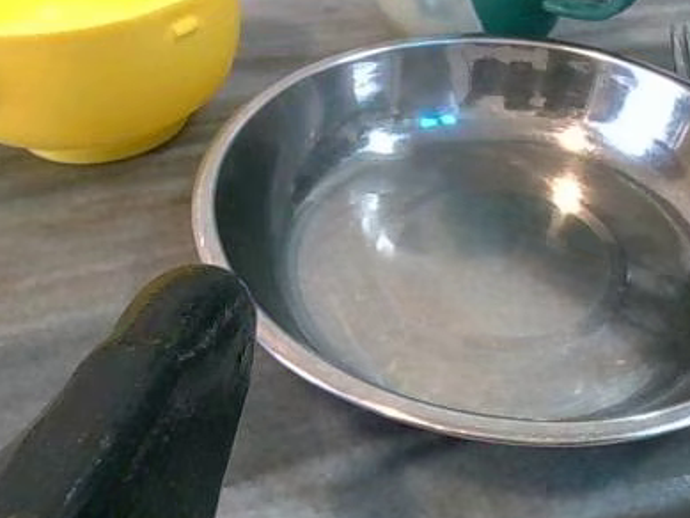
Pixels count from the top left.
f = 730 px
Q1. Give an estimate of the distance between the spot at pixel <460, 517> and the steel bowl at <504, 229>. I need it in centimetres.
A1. About 9.5 cm

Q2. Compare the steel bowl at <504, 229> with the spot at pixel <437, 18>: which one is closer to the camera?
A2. The steel bowl at <504, 229>

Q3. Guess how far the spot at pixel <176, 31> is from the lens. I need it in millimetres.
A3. About 211 mm

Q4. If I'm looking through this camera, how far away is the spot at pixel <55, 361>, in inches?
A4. About 7.4 in

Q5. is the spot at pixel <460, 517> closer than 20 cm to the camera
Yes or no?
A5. Yes

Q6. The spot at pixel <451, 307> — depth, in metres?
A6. About 0.195 m

